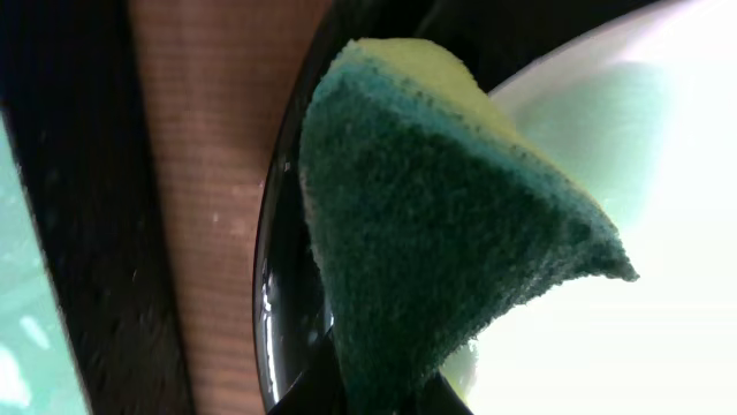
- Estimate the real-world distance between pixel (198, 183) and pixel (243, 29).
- 4.4 cm
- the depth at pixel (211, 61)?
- 9.6 cm
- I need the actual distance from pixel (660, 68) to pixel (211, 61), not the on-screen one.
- 10.7 cm
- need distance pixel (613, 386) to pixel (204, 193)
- 13.5 cm
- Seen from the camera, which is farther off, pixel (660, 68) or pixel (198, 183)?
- Pixel (198, 183)
